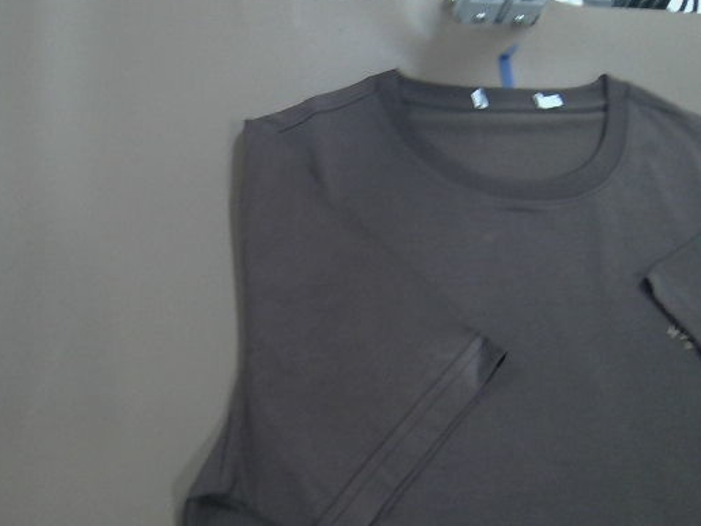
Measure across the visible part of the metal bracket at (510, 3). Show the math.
Actual size ≈ 6.8 cm
Edge pixels: (453, 3), (545, 3)
Size in the image = 545 - 453 = 92 px
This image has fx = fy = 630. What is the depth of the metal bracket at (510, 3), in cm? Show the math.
Distance from the camera = focal length * actual size / size in the image = 630 * 6.8 / 92 = 46.6 cm
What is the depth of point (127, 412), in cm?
35.9
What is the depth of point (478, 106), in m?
0.467
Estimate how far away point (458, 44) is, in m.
0.487
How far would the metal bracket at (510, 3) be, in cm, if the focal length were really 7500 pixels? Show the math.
Distance from the camera = focal length * actual size / size in the image = 7500 * 6.8 / 92 = 554.3 cm
